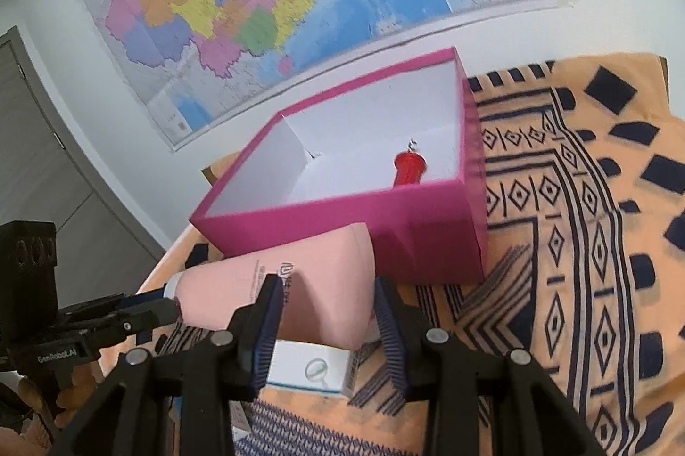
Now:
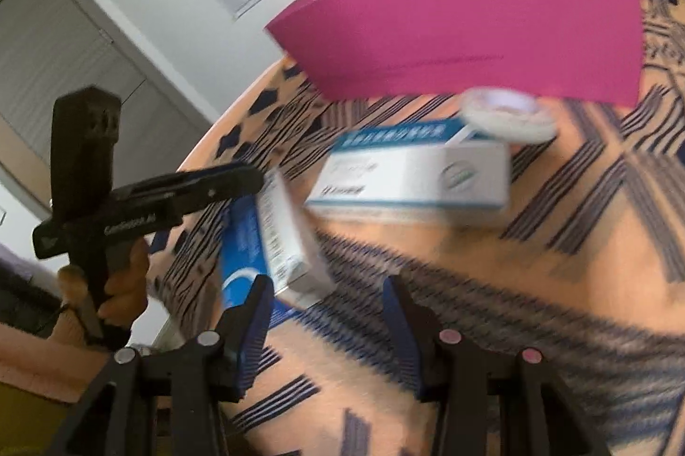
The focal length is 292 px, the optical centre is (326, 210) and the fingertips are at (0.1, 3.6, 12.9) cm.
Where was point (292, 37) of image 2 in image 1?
[210, 225]
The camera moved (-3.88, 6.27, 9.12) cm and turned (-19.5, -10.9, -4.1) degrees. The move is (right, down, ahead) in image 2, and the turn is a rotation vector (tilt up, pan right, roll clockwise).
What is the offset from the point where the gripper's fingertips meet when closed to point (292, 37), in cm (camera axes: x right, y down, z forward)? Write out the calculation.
In image 1: (210, 225)
Lens distortion: too large to triangulate
Estimated depth ≈ 22.2 cm
Right of the camera ≈ -3.0 cm
Down from the camera ≈ -15.2 cm
From the fingertips = (right, down, depth) - fingertips = (-3.0, -15.2, 22.2) - (0.1, 3.6, 12.9) = (-3.1, -18.8, 9.3) cm
Would the fingertips close on that exact spot? no
